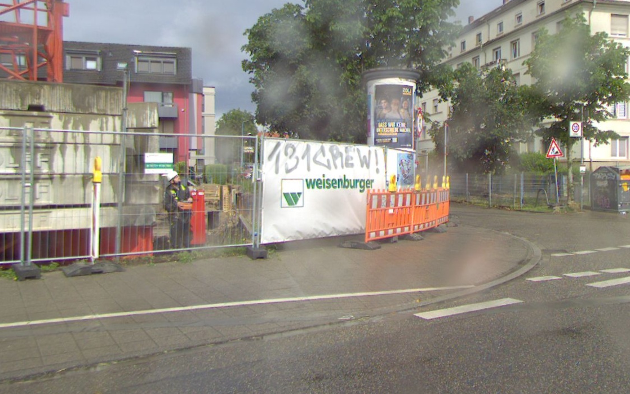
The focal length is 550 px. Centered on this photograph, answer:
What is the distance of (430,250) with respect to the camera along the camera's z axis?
32.7 ft

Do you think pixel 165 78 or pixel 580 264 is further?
pixel 165 78

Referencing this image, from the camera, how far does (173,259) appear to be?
9128 mm

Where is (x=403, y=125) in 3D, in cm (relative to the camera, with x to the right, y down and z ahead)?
(241, -187, 1487)

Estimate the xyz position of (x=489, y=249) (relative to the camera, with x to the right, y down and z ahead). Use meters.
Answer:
(3.29, 0.94, 10.31)

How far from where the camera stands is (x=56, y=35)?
11.2 m

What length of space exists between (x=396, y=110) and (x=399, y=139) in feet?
2.47

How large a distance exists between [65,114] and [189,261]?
3.46 meters

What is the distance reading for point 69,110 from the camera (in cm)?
991

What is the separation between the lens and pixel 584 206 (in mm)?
22455

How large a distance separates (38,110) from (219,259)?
13.2ft

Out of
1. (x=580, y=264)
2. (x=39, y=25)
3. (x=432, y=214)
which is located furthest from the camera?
(x=432, y=214)

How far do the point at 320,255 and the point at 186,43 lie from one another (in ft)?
176

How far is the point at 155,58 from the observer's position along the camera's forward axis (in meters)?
53.3

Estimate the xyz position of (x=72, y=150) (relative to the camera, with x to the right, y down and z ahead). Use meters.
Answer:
(-4.22, -0.78, 9.93)

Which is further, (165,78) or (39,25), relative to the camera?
(165,78)

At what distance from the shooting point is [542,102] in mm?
24692

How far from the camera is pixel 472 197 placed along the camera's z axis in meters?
28.9

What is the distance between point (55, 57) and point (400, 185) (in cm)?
750

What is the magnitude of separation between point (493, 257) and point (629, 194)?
49.4 ft

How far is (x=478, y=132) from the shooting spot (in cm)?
2944

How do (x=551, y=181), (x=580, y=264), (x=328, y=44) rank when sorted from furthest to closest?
(x=551, y=181)
(x=328, y=44)
(x=580, y=264)

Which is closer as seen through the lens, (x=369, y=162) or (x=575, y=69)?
(x=369, y=162)
